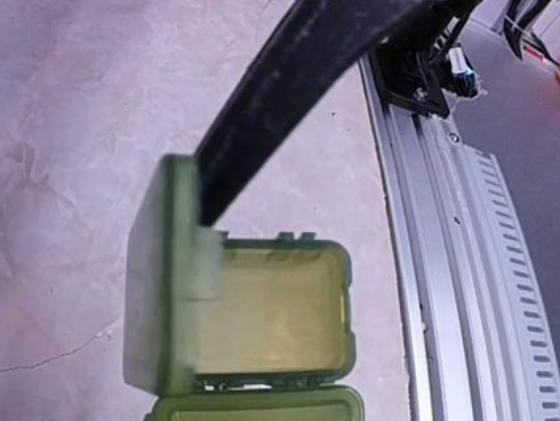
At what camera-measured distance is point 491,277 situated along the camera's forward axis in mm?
290

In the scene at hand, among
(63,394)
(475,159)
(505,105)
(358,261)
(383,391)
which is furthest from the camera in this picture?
(505,105)

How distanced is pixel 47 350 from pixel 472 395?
0.218 meters

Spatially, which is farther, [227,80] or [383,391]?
[227,80]

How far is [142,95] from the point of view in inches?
10.89

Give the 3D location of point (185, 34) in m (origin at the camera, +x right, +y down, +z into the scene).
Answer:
(-0.070, -0.134, 0.331)

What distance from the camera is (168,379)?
0.244 feet

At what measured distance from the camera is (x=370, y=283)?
252 millimetres

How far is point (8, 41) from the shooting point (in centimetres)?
26.6

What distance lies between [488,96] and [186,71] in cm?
32.8

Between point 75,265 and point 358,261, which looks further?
point 358,261

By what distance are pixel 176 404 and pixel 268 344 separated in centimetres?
2.0

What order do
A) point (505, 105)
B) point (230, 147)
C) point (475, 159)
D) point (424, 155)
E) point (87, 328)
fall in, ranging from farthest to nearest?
point (505, 105), point (475, 159), point (424, 155), point (87, 328), point (230, 147)

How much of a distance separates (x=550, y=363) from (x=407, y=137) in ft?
0.649

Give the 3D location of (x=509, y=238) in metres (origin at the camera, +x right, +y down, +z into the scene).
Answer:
(0.175, 0.019, 0.323)

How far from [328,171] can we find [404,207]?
56 millimetres

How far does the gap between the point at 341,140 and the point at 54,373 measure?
0.764 feet

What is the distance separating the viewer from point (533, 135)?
449 mm

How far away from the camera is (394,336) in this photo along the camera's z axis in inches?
9.31

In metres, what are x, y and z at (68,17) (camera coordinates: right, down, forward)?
(-0.155, -0.146, 0.301)

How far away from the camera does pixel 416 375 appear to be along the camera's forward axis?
226 millimetres

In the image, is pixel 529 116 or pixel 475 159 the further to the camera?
pixel 529 116

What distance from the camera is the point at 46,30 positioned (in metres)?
0.284
